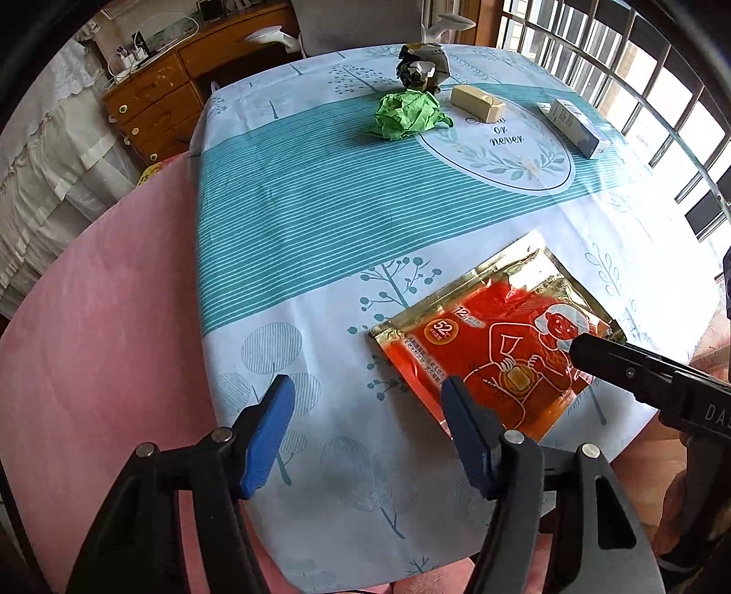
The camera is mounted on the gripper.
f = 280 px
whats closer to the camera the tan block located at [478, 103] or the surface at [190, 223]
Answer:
The tan block located at [478, 103]
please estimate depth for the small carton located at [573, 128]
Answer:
8.9 inches
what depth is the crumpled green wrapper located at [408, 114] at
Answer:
7.9 inches
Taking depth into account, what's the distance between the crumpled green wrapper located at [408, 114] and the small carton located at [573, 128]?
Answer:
9.3 inches
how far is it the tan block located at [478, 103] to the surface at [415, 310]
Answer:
10.0 inches
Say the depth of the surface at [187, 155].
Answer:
17.3 inches
